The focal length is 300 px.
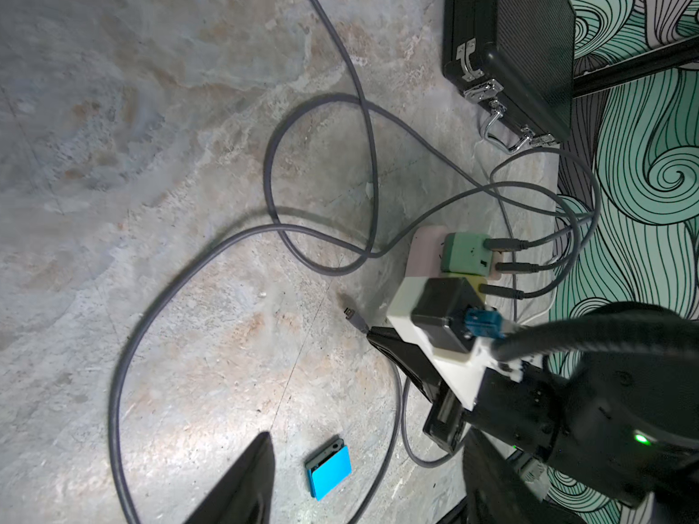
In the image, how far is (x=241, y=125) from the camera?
0.729 feet

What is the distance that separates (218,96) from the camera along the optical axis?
8.35 inches

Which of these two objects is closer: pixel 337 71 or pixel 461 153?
pixel 337 71

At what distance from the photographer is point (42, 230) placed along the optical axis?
164mm

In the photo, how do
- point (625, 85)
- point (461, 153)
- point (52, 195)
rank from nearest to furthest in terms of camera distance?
point (52, 195) < point (461, 153) < point (625, 85)

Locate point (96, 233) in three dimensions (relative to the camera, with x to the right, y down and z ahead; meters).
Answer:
(-0.138, -0.015, 0.177)

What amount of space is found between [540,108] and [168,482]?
551mm

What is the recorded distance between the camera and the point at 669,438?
0.399 feet

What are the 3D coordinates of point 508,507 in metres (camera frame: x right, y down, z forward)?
(0.032, 0.047, 0.058)

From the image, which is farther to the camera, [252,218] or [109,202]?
[252,218]

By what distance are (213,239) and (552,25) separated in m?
0.54

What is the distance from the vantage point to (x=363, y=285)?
29.9 cm

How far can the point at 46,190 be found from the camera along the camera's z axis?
16.4cm

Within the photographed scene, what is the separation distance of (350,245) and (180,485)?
0.648ft

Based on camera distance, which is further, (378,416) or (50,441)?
(378,416)

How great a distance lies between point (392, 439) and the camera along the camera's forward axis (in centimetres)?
33.2

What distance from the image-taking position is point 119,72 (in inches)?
7.10

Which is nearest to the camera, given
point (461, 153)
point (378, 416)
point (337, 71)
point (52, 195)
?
point (52, 195)

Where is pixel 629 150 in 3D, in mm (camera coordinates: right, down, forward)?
(590, -220, 601)

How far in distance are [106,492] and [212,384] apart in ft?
0.24

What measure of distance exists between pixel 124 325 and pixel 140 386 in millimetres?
37

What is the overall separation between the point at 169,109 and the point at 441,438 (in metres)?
0.27

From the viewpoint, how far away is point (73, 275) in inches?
6.76
